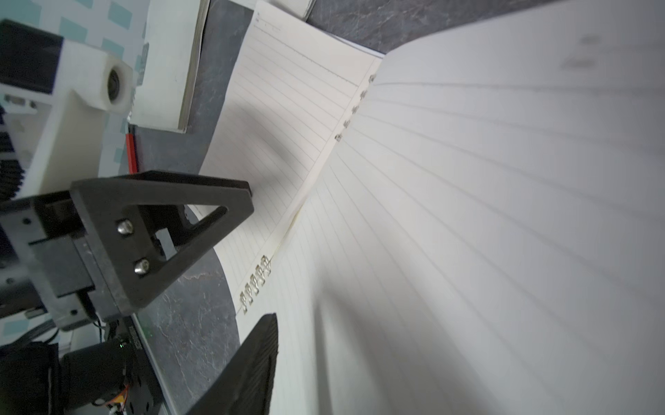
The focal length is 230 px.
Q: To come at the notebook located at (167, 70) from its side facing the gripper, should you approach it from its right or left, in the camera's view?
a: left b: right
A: b
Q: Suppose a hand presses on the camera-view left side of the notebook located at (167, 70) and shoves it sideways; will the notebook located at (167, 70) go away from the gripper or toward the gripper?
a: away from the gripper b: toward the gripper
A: b
